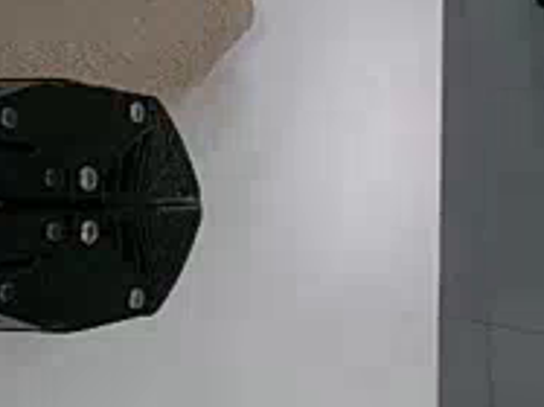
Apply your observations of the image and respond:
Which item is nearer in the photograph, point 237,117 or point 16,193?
point 16,193

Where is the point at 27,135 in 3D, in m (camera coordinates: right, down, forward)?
(-0.054, -0.016, 0.160)

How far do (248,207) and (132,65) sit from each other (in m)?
0.084

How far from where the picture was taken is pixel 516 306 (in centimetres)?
147.4

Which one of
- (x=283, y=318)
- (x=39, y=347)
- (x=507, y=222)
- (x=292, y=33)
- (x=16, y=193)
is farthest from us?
(x=507, y=222)

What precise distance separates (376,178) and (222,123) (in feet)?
0.305

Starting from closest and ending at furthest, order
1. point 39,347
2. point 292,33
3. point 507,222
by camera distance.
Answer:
1. point 39,347
2. point 292,33
3. point 507,222

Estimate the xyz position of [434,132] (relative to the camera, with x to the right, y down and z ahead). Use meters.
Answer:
(0.104, -0.046, 0.395)

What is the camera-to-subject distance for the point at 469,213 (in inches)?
59.71

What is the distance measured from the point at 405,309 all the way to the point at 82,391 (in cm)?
16.3

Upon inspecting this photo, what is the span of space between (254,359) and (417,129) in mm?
179

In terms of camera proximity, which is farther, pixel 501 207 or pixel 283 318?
pixel 501 207

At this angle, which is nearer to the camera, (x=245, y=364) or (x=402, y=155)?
(x=245, y=364)

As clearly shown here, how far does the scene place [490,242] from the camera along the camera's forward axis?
151.3cm

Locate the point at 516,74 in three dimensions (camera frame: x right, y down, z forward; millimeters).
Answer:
(732, -393, 1802)

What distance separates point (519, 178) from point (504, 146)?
98 millimetres

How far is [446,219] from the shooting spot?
1474 mm

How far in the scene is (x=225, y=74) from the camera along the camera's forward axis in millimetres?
344

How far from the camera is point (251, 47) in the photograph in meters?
0.356

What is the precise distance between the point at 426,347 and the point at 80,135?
0.231 m

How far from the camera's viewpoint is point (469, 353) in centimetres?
136.9

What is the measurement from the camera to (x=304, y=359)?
1.004 ft

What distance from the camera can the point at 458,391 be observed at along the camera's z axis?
4.338ft
